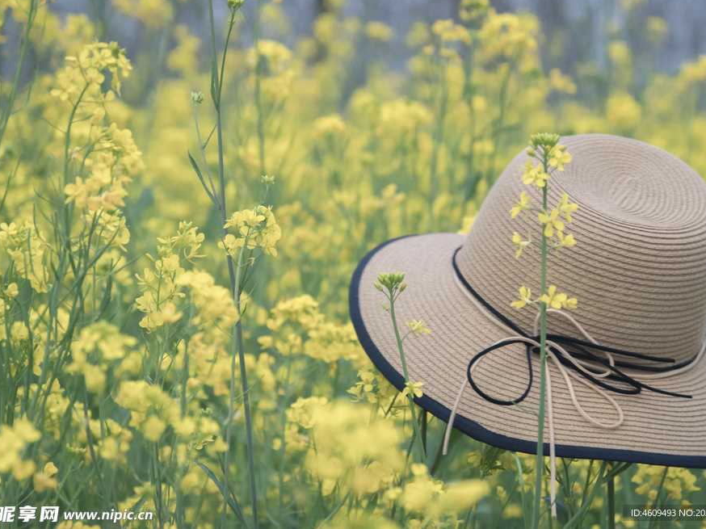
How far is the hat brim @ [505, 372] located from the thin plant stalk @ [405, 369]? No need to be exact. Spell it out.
Twelve centimetres.
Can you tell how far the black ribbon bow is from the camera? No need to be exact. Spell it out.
Sixty-one centimetres.
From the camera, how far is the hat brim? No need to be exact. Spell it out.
Fifty-nine centimetres.
